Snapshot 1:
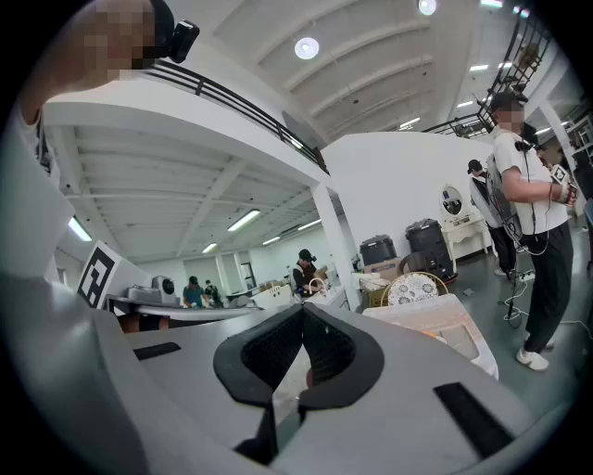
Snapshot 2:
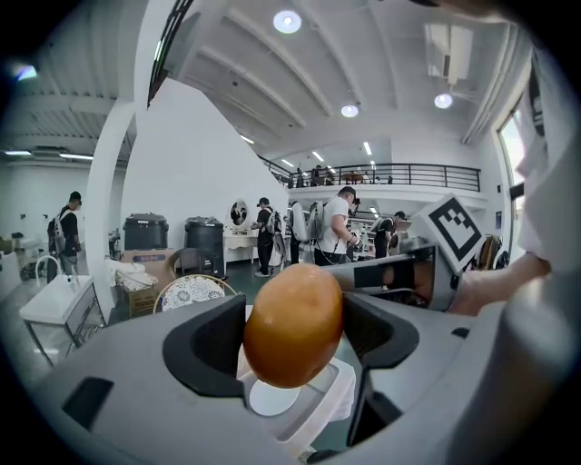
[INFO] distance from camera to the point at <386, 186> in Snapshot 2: 14 feet
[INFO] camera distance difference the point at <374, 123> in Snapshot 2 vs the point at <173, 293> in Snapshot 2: 11 feet
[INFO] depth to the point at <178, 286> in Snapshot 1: 12 feet
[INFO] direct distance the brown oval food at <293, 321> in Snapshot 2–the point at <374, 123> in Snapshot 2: 22 feet
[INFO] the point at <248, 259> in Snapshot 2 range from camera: 11 feet
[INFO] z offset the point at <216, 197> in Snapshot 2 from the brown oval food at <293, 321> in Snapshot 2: 8 feet
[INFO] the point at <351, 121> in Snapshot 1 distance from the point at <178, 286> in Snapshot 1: 30 feet
